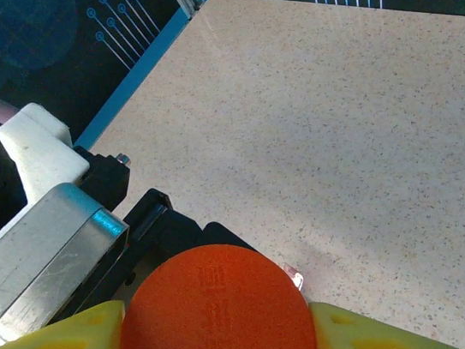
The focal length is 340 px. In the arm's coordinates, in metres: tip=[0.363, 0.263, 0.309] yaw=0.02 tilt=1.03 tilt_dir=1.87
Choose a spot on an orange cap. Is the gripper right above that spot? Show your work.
Orange cap: at (218, 324)
Spot straight below the gripper: (218, 321)
Offset right in the image ≈ 0.007 m
Offset up in the image ≈ -0.003 m
Image right, in the arm's axes = (cos(yaw), sin(yaw)) = (cos(0.02), sin(0.02)) = (1.000, 0.020)
Image up, in the arm's axes = (-sin(yaw), cos(yaw)) = (-0.020, 1.000)
Move = offset right × image right + offset up × image up = 0.007 × (1.000, 0.020) + (-0.003) × (-0.020, 1.000) = (0.007, -0.003) m
New position = tip + move = (0.363, 0.263) + (0.007, -0.003) = (0.370, 0.260) m
Length of the move = √(0.007² + (-0.003)²) = 0.008 m
Lined up (within 0.02 m)? 0.008 < 0.02, so yes
